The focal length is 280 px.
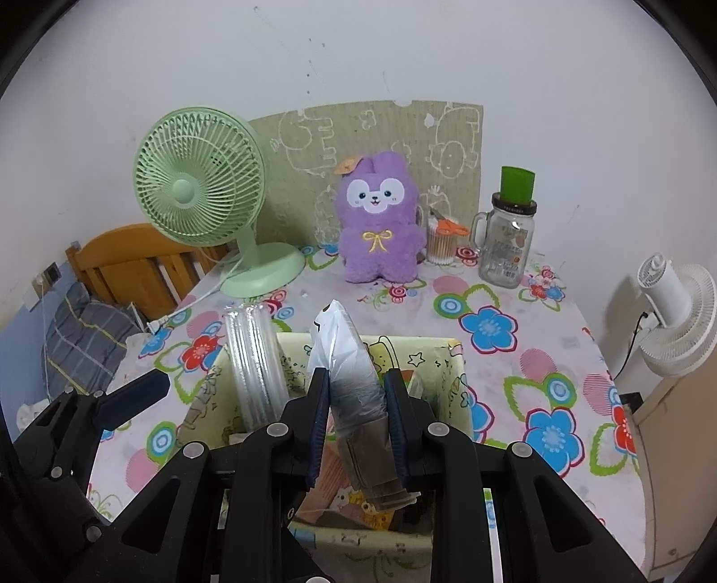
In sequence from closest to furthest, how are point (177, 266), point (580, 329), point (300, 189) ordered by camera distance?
point (580, 329), point (300, 189), point (177, 266)

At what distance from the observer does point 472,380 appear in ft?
0.914

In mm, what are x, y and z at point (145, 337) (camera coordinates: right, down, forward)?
(-538, 77, 553)

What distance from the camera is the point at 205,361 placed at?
0.337m

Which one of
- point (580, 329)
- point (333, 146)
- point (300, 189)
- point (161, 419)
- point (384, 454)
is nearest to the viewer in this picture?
point (384, 454)

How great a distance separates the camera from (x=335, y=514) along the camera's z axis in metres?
0.157

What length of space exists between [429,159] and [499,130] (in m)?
0.145

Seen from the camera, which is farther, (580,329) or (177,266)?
(177,266)

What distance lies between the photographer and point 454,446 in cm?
6.9

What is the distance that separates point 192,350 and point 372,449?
355mm

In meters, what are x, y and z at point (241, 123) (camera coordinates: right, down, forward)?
(-0.140, -0.223, 0.260)

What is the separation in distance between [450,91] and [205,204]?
0.421 m

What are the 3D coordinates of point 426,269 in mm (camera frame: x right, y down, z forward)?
(119, -64, 456)

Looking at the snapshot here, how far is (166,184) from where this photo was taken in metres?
0.280

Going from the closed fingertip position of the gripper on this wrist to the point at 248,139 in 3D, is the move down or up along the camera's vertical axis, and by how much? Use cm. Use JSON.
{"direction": "up", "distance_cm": 24.2}

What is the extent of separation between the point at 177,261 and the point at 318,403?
71.7 centimetres

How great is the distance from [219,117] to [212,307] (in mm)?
308

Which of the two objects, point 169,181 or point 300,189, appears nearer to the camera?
point 169,181

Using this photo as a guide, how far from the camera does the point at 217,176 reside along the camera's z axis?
0.942 ft

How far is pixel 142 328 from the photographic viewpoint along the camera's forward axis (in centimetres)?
75.6

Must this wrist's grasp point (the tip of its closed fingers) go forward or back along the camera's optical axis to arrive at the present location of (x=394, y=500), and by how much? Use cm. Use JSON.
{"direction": "back", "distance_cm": 2.5}

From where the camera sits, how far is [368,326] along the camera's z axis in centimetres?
36.6

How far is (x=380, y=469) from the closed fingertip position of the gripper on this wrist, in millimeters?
43

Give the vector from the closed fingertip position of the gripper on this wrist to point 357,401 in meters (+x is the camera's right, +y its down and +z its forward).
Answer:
(-0.001, 0.003, -0.018)

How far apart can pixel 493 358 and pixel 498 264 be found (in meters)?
0.159

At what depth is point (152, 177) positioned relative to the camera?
0.279 metres

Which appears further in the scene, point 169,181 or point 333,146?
point 333,146
